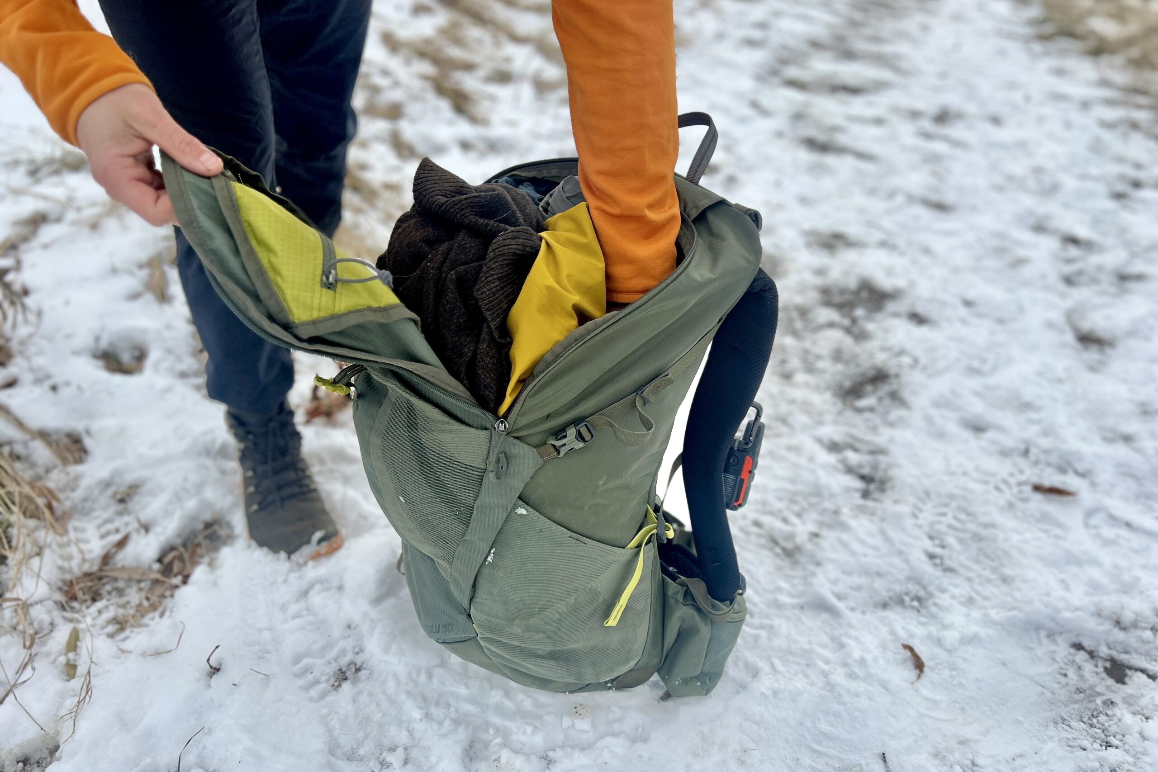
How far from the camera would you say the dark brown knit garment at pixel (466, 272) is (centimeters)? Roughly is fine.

75cm

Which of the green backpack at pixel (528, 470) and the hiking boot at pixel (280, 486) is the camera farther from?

the hiking boot

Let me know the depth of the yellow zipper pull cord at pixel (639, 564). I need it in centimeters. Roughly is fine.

88cm

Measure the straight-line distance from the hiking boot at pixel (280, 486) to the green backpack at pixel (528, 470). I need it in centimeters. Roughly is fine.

51cm

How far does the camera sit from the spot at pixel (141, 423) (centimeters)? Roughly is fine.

123cm

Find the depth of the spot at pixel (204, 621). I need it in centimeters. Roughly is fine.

102cm

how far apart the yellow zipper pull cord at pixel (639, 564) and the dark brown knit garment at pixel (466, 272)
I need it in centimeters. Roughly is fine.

35cm

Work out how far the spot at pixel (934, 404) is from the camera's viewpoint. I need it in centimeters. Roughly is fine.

145cm

